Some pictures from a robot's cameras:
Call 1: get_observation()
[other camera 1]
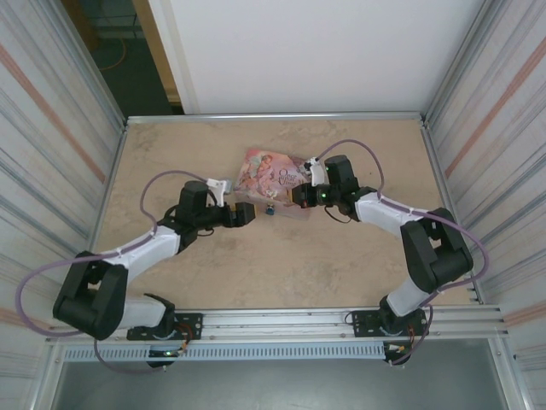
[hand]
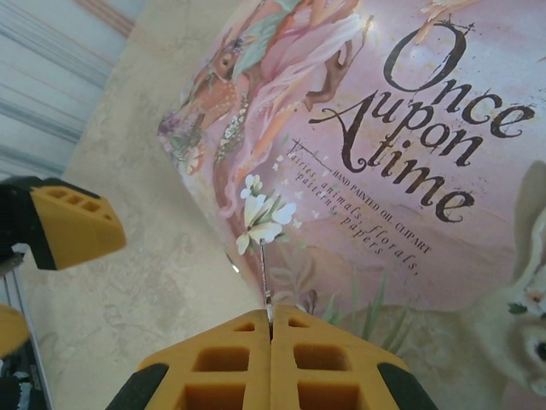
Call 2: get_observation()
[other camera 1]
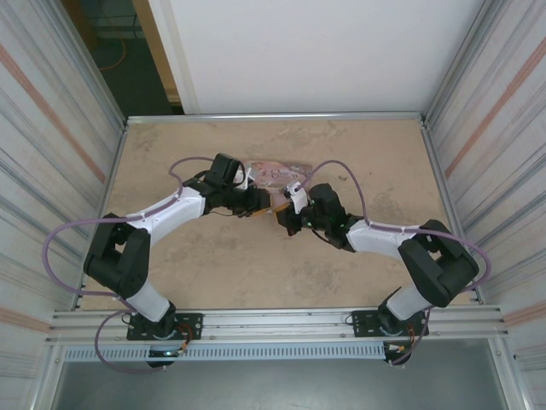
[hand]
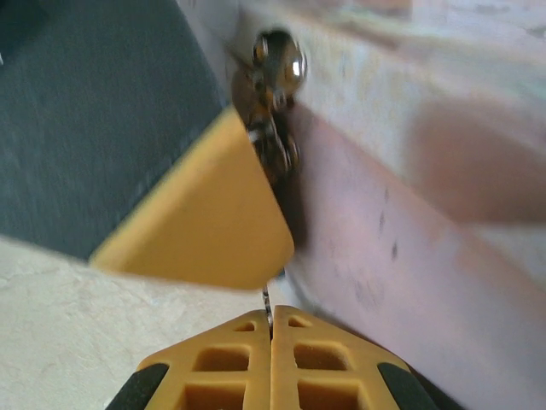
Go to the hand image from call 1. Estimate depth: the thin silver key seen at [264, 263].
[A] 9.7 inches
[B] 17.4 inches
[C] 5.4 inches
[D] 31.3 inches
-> [C] 5.4 inches
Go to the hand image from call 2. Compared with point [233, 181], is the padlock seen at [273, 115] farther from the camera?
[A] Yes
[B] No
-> [A] Yes
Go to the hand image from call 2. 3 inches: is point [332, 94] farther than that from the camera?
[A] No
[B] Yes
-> [A] No
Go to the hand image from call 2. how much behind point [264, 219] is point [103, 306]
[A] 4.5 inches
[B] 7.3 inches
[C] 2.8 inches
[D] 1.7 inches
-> [B] 7.3 inches
